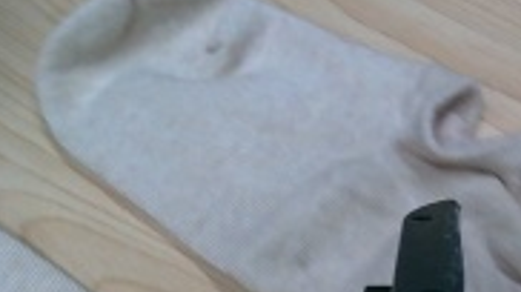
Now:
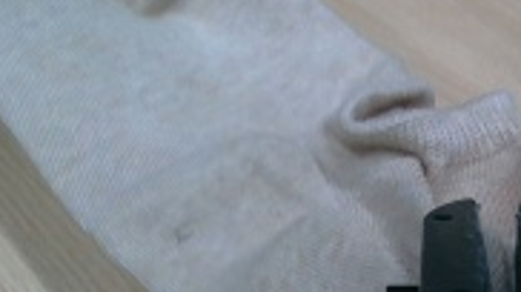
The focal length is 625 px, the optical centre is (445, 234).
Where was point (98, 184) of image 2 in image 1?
moved
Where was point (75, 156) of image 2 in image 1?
moved
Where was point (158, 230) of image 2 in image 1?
moved
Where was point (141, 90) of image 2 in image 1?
moved
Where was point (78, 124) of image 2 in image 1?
moved
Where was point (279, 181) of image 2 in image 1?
moved
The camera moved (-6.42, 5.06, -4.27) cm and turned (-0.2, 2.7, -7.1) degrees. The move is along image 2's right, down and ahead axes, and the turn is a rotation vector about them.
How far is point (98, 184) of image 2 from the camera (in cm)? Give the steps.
Match in image 1: it moved, so can't triangulate
Depth ≈ 11.8 cm
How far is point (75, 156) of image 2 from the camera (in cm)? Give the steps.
Match in image 1: it moved, so can't triangulate
Depth ≈ 12.1 cm
